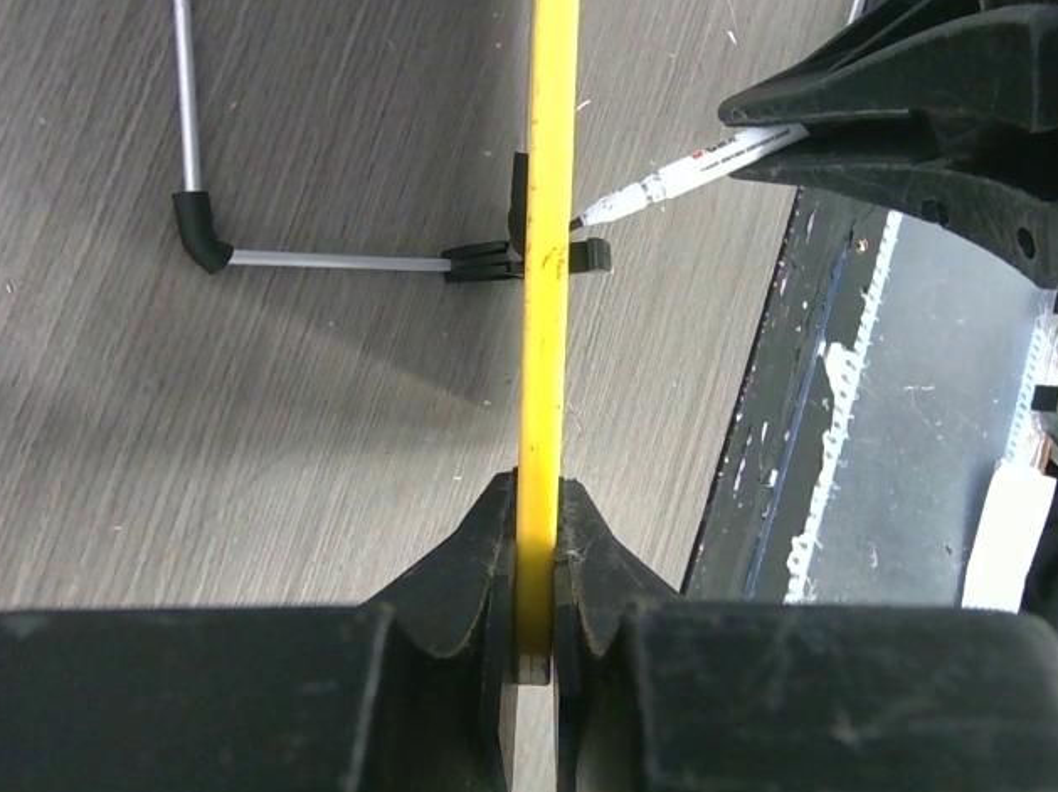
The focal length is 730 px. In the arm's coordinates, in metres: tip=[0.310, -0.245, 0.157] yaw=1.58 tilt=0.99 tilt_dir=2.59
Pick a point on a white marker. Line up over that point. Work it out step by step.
White marker: pixel (710, 163)
Spot straight below the gripper: (285, 428)
Error right in the picture ≈ 0.097 m
Error up in the picture ≈ 0.086 m
Picture right, in the arm's axes = (cos(yaw), sin(yaw)) = (cos(1.58), sin(1.58)) = (-0.009, 1.000)
Picture up, in the arm's axes = (-sin(yaw), cos(yaw)) = (-1.000, -0.009)
Move = error right * picture right + error up * picture up = 0.097 * (-0.009, 1.000) + 0.086 * (-1.000, -0.009) = (-0.087, 0.096) m
New position = tip + move = (0.310, -0.245) + (-0.087, 0.096) = (0.223, -0.149) m
Distance to move = sqrt((-0.087)^2 + 0.096^2) = 0.130 m
Lined up to begin with (within 0.02 m)? 0.130 >= 0.02, so no
